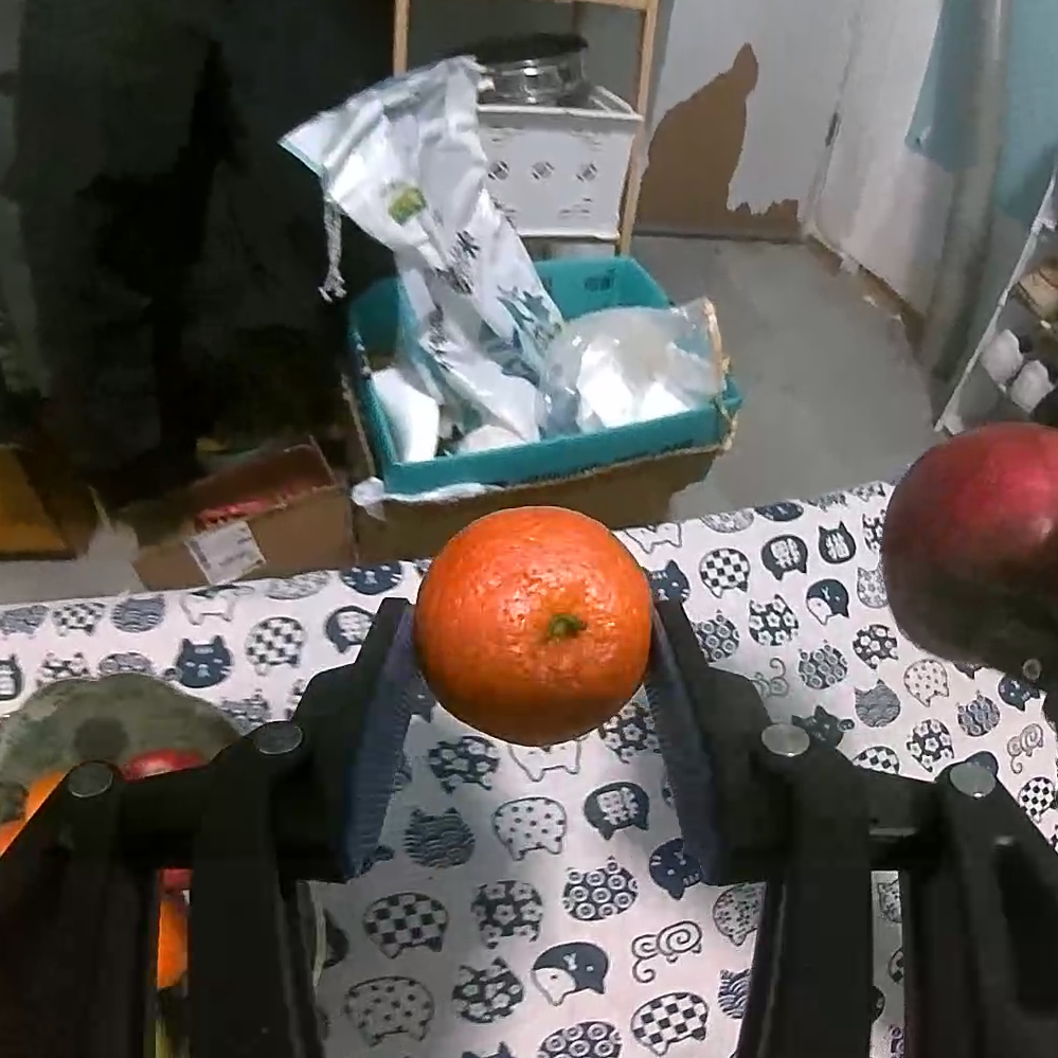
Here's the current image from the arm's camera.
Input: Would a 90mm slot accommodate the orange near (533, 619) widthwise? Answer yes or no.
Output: Yes.
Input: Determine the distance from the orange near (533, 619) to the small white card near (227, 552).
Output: Straight line: 687mm.
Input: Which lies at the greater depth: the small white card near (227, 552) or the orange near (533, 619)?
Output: The farther one is the small white card.
